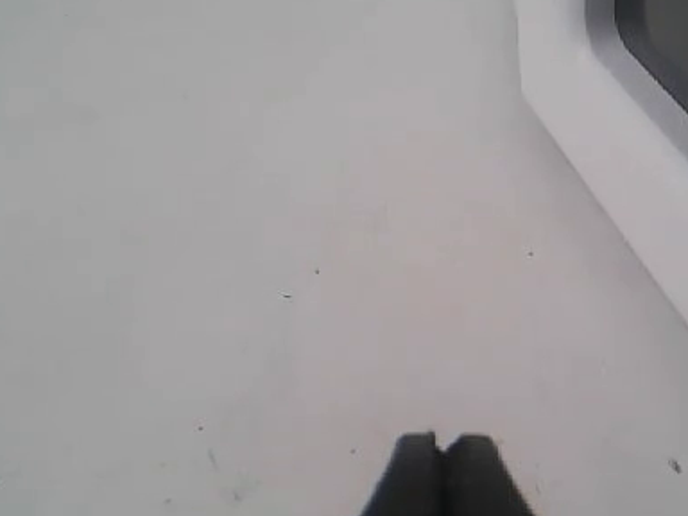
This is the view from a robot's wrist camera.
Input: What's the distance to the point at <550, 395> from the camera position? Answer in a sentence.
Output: The depth is 28.8 cm.
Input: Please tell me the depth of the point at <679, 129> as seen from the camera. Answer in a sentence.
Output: It's roughly 26.8 cm from the lens.
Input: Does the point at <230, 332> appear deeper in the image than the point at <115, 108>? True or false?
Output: false
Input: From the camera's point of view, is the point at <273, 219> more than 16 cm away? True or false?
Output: true
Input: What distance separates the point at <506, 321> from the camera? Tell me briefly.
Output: Approximately 31.5 cm.
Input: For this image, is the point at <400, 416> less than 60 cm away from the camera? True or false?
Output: true
